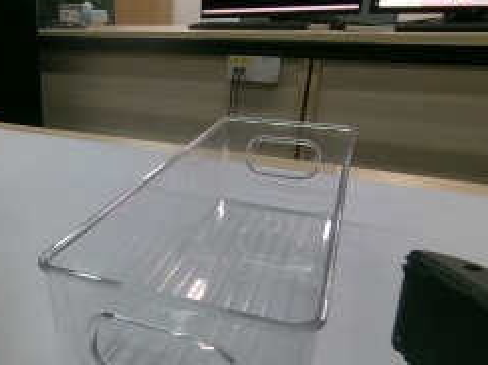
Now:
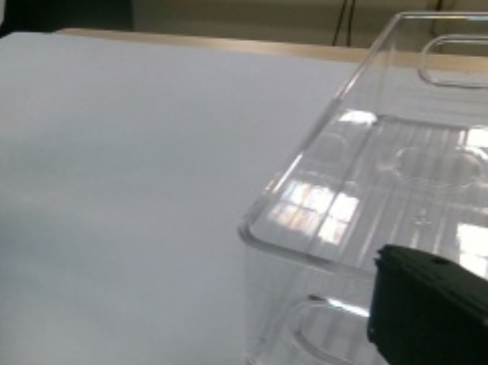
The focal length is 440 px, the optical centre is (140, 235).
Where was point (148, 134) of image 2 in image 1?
[22, 207]
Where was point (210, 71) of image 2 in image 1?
[91, 159]
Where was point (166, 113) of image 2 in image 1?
[43, 191]
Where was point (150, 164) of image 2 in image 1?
[18, 232]
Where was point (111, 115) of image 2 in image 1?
out of view
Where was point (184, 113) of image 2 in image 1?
[60, 192]
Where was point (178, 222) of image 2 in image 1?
[32, 281]
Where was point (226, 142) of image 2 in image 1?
[92, 215]
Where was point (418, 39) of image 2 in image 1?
[243, 138]
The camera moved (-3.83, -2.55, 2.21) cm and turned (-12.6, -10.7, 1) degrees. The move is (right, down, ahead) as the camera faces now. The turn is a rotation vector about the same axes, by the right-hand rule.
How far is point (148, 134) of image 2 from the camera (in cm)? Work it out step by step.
Same point in image 1: (22, 207)
Lens distortion: small
Corrected for the turn = (22, 207) rotated by (12.6, 10.7, -1) degrees = (103, 111)
Disparity in x = 103 - 148 = -45 px
Pixels from centre = 103 - 140 = -37 px
Depth = (focal length · move right - pixels from centre · move ahead) / disparity = (440 · (-3.83) - (-37) · 2.21) / (-45) = (-1685.2 - (-81.77)) / (-45) = -1603.43 / (-45) = 35.6 cm
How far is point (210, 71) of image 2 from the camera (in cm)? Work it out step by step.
Same point in image 1: (91, 159)
Lens distortion: small
Corrected for the turn = (91, 159) rotated by (12.6, 10.7, -1) degrees = (171, 54)
Disparity in x = 171 - 210 = -39 px
Pixels from centre = 171 - 140 = 31 px
Depth = (focal length · move right - pixels from centre · move ahead) / disparity = (440 · (-3.83) - 31 · 2.21) / (-39) = (-1685.2 - 68.51) / (-39) = -1753.71 / (-39) = 45.0 cm
